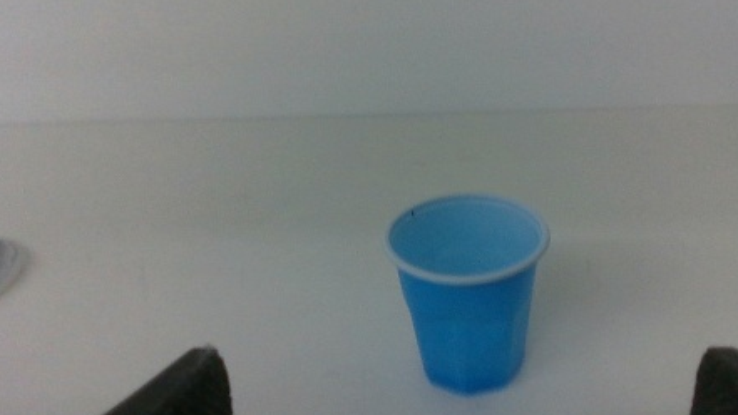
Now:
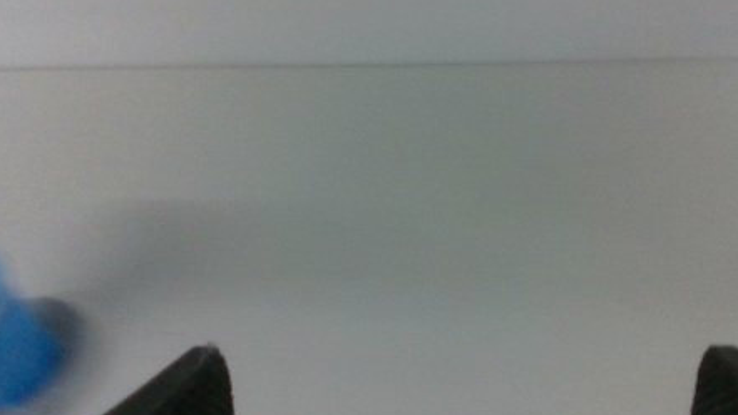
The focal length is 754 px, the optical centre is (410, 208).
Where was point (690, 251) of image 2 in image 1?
[536, 198]
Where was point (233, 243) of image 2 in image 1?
[144, 204]
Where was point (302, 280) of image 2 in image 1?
[202, 221]
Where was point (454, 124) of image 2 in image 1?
[350, 141]
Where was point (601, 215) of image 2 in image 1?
[466, 182]
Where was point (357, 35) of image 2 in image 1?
[275, 82]
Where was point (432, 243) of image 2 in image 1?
[322, 199]
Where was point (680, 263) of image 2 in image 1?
[527, 204]
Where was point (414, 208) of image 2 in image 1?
[309, 183]
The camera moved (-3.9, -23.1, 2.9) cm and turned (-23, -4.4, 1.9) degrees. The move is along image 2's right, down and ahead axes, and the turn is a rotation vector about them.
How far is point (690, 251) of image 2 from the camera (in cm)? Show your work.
Match in image 1: (536, 198)
Lens distortion: small
Without the rotation = (536, 198) rotated by (23, 4.4, -1.9) degrees = (606, -133)
Disparity in y = -133 - 251 = -384 px
Pixels from centre = -133 - 208 = -341 px
Depth = (focal length * move down - pixels from centre * move ahead) / disparity = (754 * (-23.1) - (-341) * 2.9) / (-384) = (-17417.4 - (-988.9)) / (-384) = -16428.5 / (-384) = 42.8 cm
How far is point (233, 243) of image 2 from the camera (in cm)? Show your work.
Match in image 1: (144, 204)
Lens distortion: small
Without the rotation = (144, 204) rotated by (23, 4.4, -1.9) degrees = (183, -104)
Disparity in y = -104 - 243 = -347 px
Pixels from centre = -104 - 208 = -312 px
Depth = (focal length * move down - pixels from centre * move ahead) / disparity = (754 * (-23.1) - (-312) * 2.9) / (-347) = (-17417.4 - (-904.8)) / (-347) = -16512.6 / (-347) = 47.6 cm
